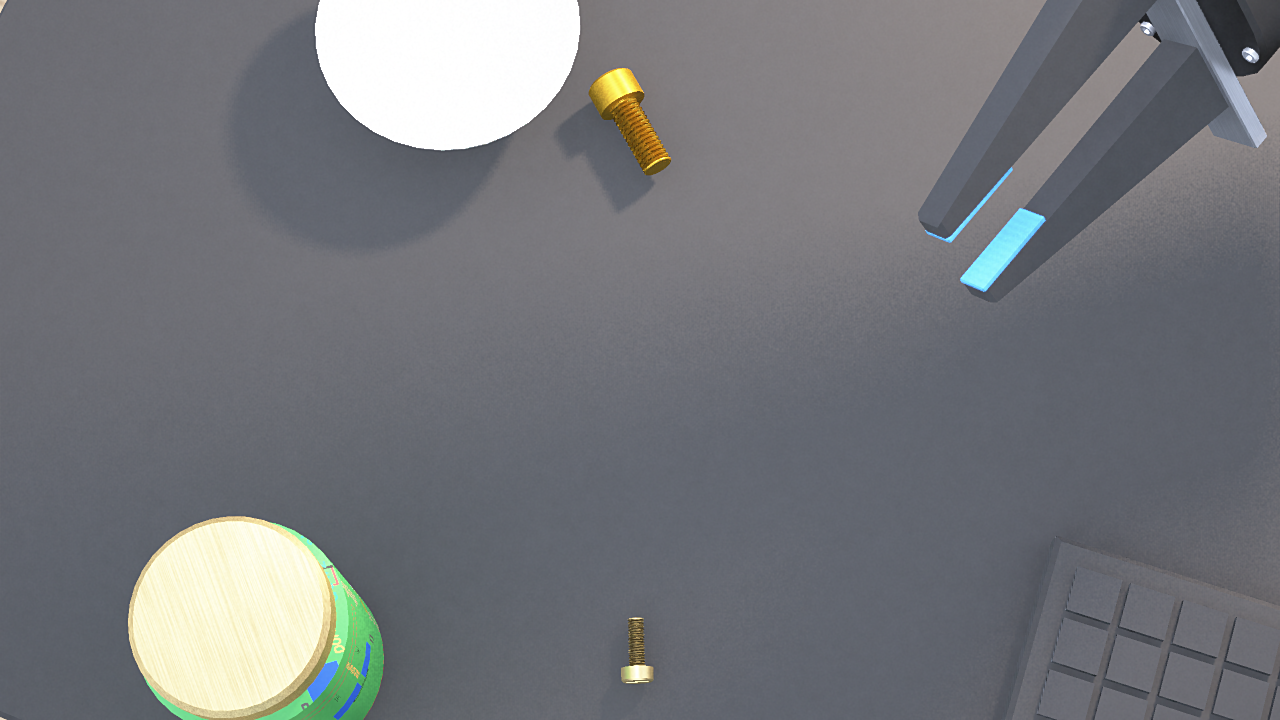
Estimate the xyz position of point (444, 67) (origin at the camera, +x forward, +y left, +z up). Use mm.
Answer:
(794, 75, 113)

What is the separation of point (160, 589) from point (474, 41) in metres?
0.268

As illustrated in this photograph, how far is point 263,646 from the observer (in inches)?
24.62

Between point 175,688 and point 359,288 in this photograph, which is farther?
point 359,288

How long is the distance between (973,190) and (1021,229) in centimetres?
2.8

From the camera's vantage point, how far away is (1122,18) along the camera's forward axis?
0.576 meters

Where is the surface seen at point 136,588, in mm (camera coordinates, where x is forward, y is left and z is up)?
(632, 155, -70)

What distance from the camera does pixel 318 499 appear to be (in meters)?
0.751

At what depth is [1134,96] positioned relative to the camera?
598 millimetres

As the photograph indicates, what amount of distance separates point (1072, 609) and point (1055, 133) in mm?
187

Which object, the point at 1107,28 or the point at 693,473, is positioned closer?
the point at 1107,28

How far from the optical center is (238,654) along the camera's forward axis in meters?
0.625

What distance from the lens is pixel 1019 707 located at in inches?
28.03

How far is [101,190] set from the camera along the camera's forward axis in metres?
0.786

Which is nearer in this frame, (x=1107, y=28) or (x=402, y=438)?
(x=1107, y=28)

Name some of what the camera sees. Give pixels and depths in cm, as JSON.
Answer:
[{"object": "bolt", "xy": [636, 656], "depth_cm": 72.4}]

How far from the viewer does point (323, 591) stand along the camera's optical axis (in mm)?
630

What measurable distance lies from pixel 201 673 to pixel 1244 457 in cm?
38.0
